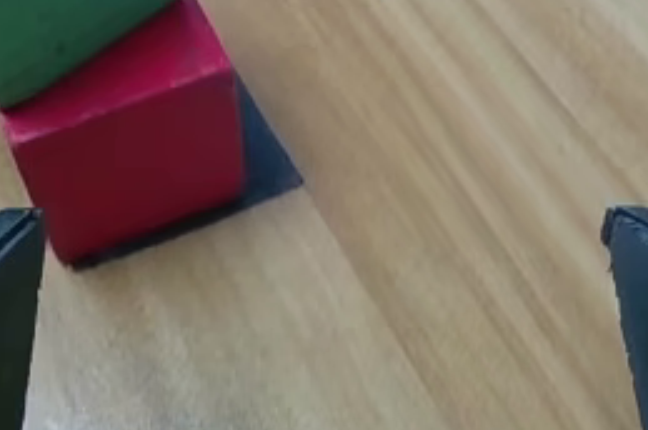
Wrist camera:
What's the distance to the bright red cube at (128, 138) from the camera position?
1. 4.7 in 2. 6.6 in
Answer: 2.
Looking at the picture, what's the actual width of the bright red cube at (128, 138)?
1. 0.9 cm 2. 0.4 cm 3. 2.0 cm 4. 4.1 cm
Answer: 4.
